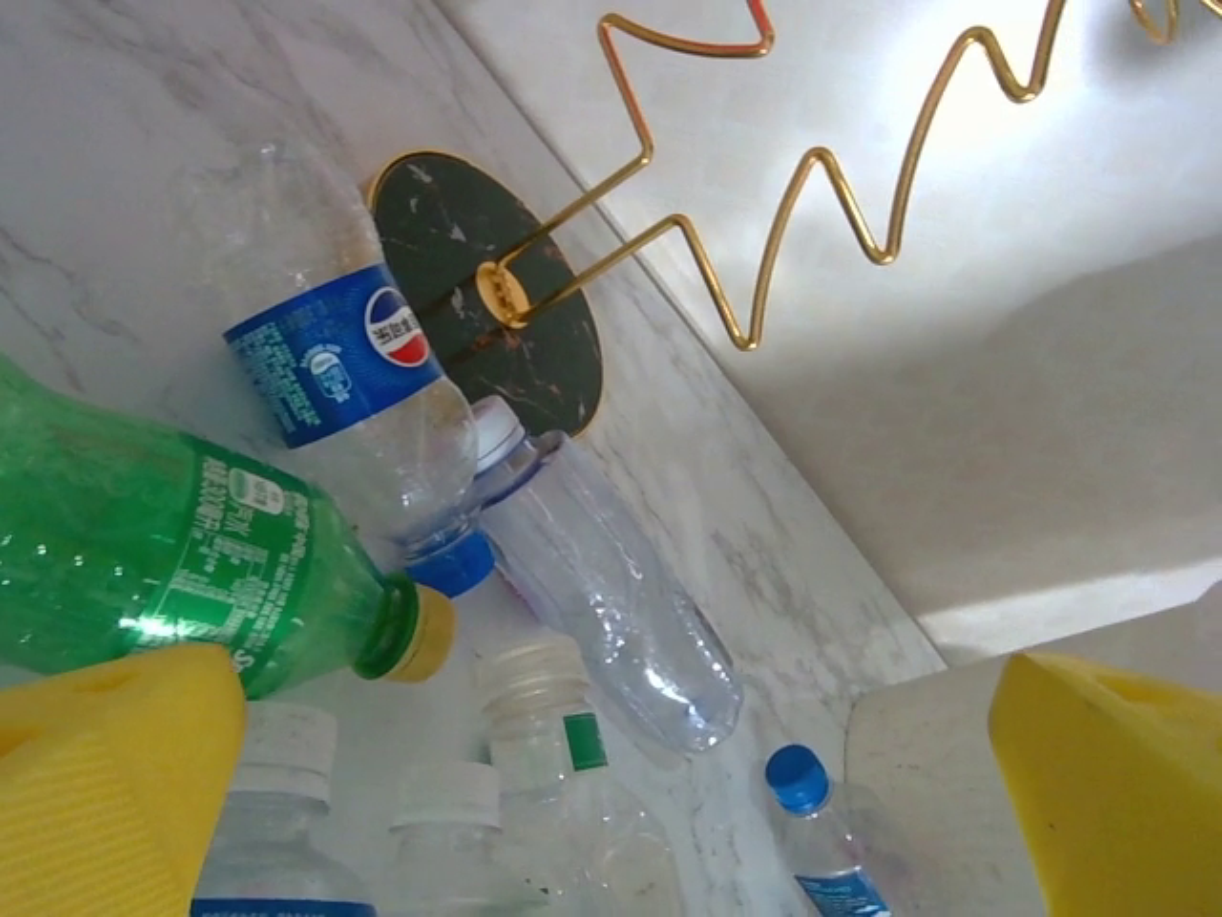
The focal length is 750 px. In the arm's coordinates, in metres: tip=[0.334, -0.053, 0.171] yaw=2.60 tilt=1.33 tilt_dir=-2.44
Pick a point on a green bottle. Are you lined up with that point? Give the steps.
Green bottle: pixel (163, 553)
Where the gripper would land if lowered vertically: (79, 828)
Offset right in the image: about -0.026 m, after correcting for the viewing angle (in raw pixels, the point is right of the landing spot)
Offset up in the image: about 0.043 m
Image right, in the arm's axes = (cos(yaw), sin(yaw)) = (cos(2.60), sin(2.60)) = (-0.857, 0.516)
Image up, in the arm's axes = (-sin(yaw), cos(yaw)) = (-0.516, -0.857)
Move = offset right * image right + offset up * image up = -0.026 * (-0.857, 0.516) + 0.043 * (-0.516, -0.857) = (0.000, -0.050) m
New position = tip + move = (0.334, -0.053) + (0.000, -0.050) = (0.334, -0.103) m
Distance to move = sqrt(0.000^2 + (-0.050)^2) = 0.050 m
Lined up (within 0.02 m)? 0.050 >= 0.02, so no
